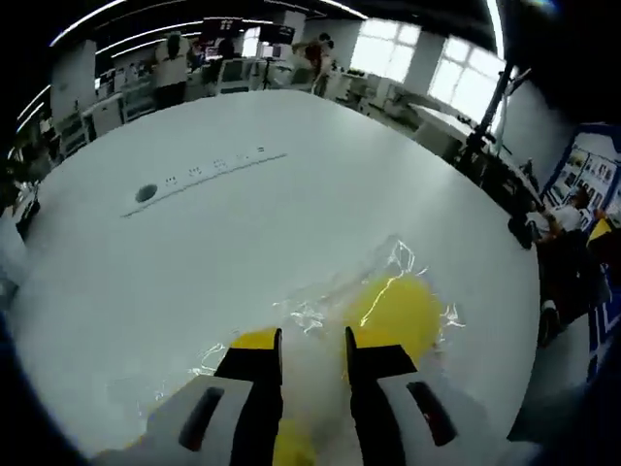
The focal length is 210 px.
Which one's further back, pixel <191, 150> or pixel <412, 351>?
a. pixel <412, 351>
b. pixel <191, 150>
Answer: b
Which one's further back, pixel <213, 318> or pixel <301, 205>?
a. pixel <213, 318>
b. pixel <301, 205>
Answer: b
Which one's further back, pixel <437, 290> or pixel <210, 365>?
a. pixel <437, 290>
b. pixel <210, 365>
Answer: a
Say the depth of pixel <325, 217>.
a. 418 mm
b. 149 mm
c. 249 mm
d. 701 mm
Answer: c
Determine the distance from pixel <301, 205> to pixel <210, 365>.
a. 96 mm
b. 206 mm
c. 45 mm
d. 440 mm
Answer: b
In the actual world, pixel <213, 318> is how far from pixel <191, 150>?
a. 671 mm
b. 318 mm
c. 1417 mm
d. 2991 mm
Answer: b
